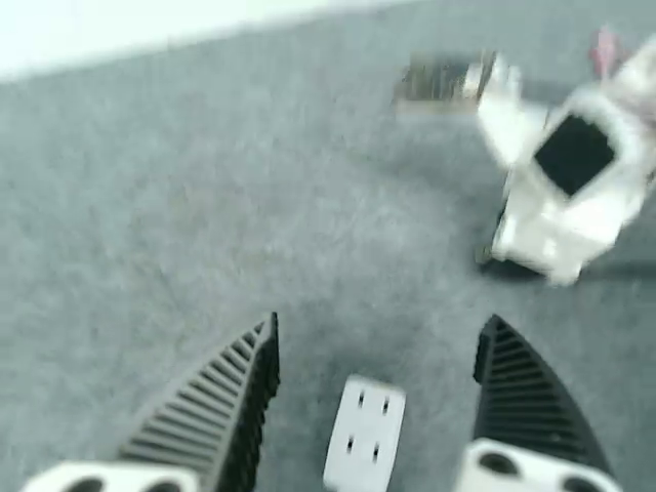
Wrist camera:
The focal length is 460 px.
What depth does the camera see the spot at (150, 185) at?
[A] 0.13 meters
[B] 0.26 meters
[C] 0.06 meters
B
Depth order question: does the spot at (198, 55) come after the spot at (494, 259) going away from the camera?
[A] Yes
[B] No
A
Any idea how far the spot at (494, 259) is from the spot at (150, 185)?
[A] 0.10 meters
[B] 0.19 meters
B
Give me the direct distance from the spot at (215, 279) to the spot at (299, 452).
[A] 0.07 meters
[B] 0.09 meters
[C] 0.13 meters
B
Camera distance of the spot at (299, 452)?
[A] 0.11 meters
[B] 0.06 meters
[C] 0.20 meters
C
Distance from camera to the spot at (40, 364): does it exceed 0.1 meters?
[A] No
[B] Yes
B
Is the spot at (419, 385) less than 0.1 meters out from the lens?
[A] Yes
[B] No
B
